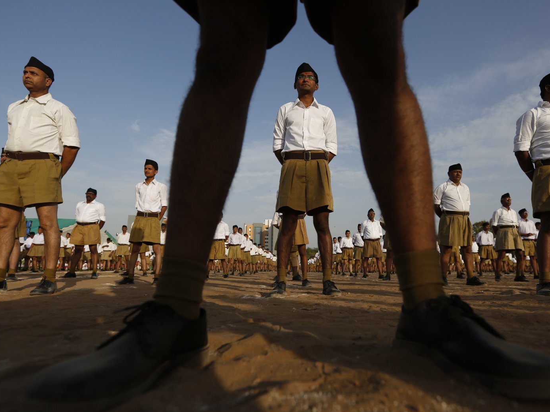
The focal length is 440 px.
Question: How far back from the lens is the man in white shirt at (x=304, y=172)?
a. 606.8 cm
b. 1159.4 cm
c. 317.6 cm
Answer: c

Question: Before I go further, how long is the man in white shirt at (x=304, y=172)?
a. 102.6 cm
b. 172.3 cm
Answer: b

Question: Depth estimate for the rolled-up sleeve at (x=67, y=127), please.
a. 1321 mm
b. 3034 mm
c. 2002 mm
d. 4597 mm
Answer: b

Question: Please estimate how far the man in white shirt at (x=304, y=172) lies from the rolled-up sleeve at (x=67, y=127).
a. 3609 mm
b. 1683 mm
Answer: b

